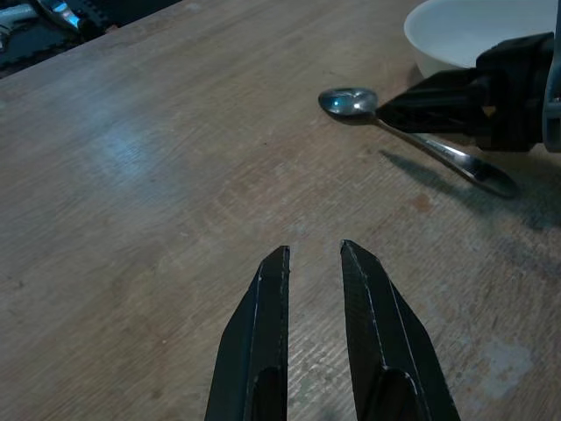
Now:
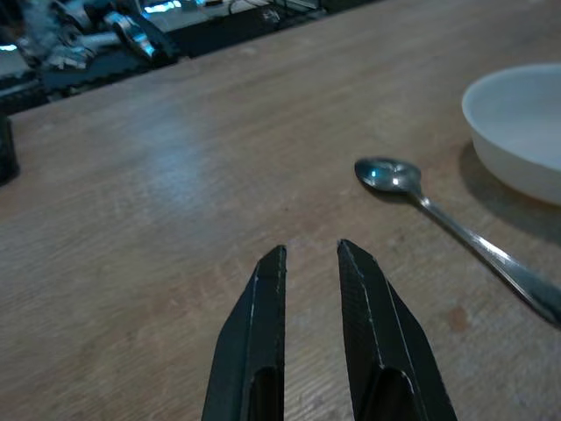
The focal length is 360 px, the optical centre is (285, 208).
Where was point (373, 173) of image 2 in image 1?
[336, 102]
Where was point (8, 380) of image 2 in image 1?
[52, 320]
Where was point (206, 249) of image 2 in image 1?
[201, 187]
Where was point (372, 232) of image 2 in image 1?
[344, 150]
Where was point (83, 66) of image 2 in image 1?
[0, 45]
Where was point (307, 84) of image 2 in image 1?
[258, 32]
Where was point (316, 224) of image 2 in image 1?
[294, 151]
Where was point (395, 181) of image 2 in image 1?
[356, 105]
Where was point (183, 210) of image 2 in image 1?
[170, 159]
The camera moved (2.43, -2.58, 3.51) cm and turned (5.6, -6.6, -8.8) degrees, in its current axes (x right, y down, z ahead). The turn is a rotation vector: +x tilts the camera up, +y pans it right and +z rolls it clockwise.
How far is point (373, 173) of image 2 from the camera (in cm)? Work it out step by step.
Same point in image 1: (336, 102)
Lens distortion: small
Corrected for the turn = (336, 102) rotated by (-5.6, 6.6, 8.8) degrees = (391, 149)
Parallax in y = 149 - 173 = -24 px
Pixels from centre = 149 - 208 = -59 px
Depth = (focal length * move down - pixels from centre * move ahead) / parallax = (360 * (-2.58) - (-59) * 3.51) / (-24) = (-928.8 - (-207.09)) / (-24) = -721.71 / (-24) = 30.1 cm
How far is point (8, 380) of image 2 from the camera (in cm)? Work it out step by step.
Same point in image 1: (52, 320)
Lens distortion: small
Corrected for the turn = (52, 320) rotated by (-5.6, 6.6, 8.8) degrees = (85, 318)
Parallax in x = 85 - 8 = 77 px
Pixels from centre = 85 - 285 = -200 px
Depth = (focal length * move right - pixels from centre * move ahead) / parallax = (360 * 2.43 - (-200) * 3.51) / 77 = (874.8 - (-702)) / 77 = 1576.8 / 77 = 20.5 cm
